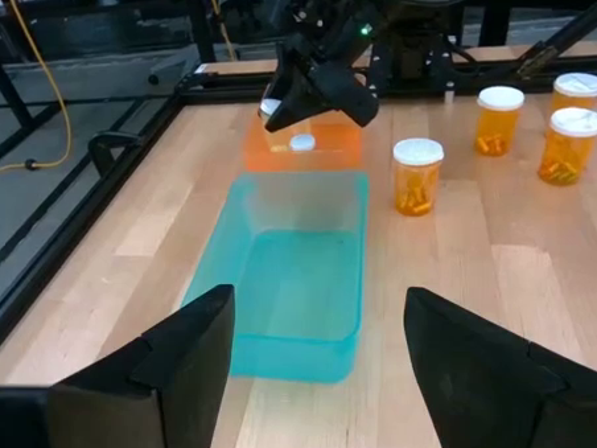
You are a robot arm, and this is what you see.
- In terms of depth, which comes first from the camera: point <338, 38> or point <41, 159>?
[1] point <338, 38> [2] point <41, 159>
- 1
- Could you figure out which of point <469, 300> and point <107, 93> is farther away?
[1] point <107, 93> [2] point <469, 300>
- 1
- depth from camera for the orange bin located at <300, 148>
[1] 0.215 metres [2] 0.448 metres
- 2
- Based on this photo, what's the distance between the orange bin located at <300, 148> and the teal bin located at <293, 278>?
[1] 0.639 metres [2] 0.139 metres [3] 0.065 metres [4] 0.298 metres
- 2
- Checking: how far is the teal bin located at <293, 278> from my camera right now?
[1] 0.149 metres [2] 0.397 metres [3] 0.243 metres [4] 0.648 metres
- 2
